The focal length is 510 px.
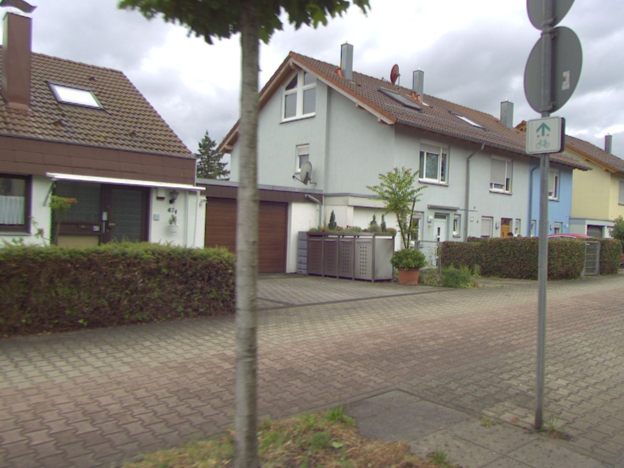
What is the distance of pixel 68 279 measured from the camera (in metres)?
6.33

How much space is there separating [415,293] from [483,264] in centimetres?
657

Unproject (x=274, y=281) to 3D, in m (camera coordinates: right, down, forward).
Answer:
(-0.92, 1.14, 12.83)

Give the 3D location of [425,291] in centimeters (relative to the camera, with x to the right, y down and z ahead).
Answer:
(240, 116, 1093)

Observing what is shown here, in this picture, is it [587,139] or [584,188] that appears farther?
[587,139]

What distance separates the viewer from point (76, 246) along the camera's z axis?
472 inches

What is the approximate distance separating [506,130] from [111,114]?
66.2 ft

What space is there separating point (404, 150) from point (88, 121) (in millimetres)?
10904

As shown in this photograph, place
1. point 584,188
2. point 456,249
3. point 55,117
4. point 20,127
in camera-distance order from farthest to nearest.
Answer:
point 584,188 > point 456,249 > point 55,117 > point 20,127

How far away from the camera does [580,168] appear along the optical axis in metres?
33.5

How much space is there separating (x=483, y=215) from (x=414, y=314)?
15.9 meters

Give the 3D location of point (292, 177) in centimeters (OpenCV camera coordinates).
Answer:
(-89, -244, 2303)

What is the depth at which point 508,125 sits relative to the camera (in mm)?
29505

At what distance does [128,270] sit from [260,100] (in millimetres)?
4978

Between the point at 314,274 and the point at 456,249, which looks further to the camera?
the point at 456,249

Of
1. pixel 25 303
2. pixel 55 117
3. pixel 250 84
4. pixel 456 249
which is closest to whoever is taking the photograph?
pixel 250 84

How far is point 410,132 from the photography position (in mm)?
19222

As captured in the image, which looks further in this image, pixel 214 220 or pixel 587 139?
pixel 587 139

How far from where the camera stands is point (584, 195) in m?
33.4

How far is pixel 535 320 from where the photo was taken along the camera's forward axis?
794 centimetres

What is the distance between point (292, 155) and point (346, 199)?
24.7ft

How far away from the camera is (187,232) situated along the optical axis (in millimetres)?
13618

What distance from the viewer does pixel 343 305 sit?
866 cm
